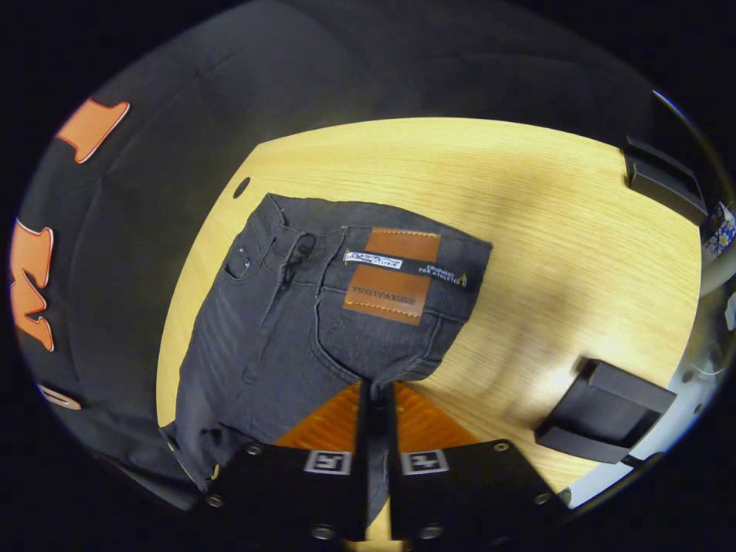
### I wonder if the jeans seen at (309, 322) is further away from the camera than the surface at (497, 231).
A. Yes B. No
A

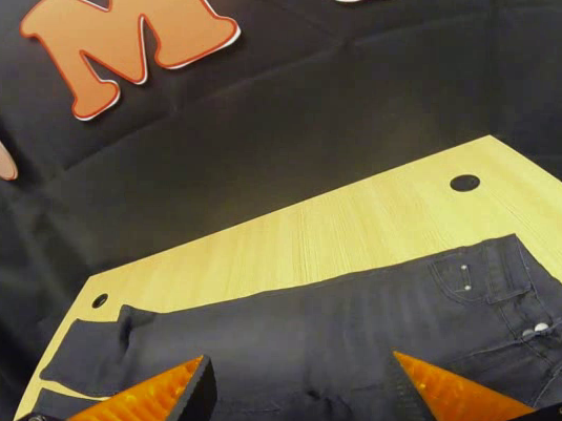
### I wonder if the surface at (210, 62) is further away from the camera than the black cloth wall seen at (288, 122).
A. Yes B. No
B

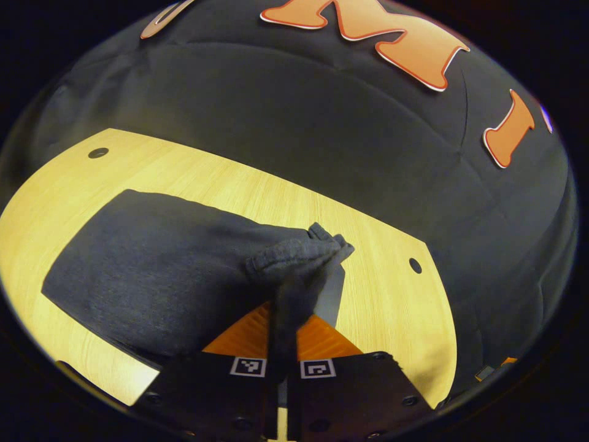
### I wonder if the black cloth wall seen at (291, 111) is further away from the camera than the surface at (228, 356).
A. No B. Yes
B

